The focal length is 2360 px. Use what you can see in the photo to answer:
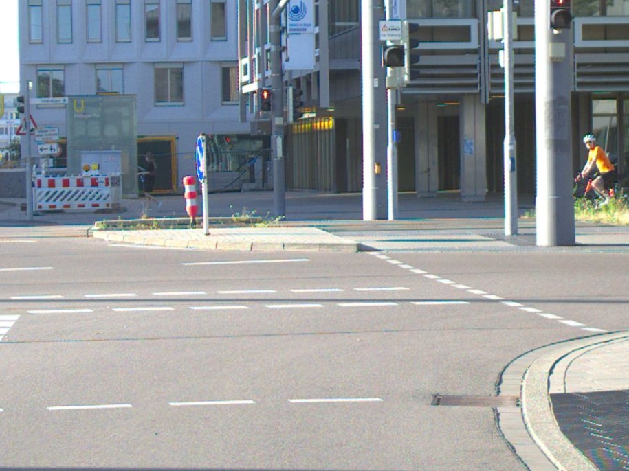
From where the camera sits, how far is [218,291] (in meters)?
23.0

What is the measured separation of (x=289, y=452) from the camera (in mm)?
11498

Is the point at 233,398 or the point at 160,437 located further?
the point at 233,398

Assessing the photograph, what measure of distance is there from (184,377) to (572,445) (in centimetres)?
377

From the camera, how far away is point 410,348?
17.0 meters

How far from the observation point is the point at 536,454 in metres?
11.5

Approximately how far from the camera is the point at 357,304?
839 inches

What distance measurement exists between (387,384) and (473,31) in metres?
52.8

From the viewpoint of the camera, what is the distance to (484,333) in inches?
720

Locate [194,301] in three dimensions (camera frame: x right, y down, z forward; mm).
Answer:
(-1113, 602, 21804)

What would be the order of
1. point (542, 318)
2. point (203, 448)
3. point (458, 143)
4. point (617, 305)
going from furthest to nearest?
1. point (458, 143)
2. point (617, 305)
3. point (542, 318)
4. point (203, 448)

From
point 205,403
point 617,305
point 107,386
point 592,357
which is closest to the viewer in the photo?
point 205,403

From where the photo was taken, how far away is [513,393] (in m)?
14.1

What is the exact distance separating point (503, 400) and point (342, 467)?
9.75 ft

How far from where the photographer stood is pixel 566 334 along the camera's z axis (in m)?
18.3

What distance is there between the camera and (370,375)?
15.1m

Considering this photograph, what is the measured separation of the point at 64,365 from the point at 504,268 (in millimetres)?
10713

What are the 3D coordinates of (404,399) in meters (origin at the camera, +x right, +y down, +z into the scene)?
(0.52, 0.95, 13.75)

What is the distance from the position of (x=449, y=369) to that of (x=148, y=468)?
15.8 ft

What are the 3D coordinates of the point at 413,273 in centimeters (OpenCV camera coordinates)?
(106, 41, 2515)

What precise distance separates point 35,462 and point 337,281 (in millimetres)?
13405

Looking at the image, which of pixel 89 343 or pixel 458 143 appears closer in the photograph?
pixel 89 343

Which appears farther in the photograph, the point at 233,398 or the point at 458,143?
the point at 458,143
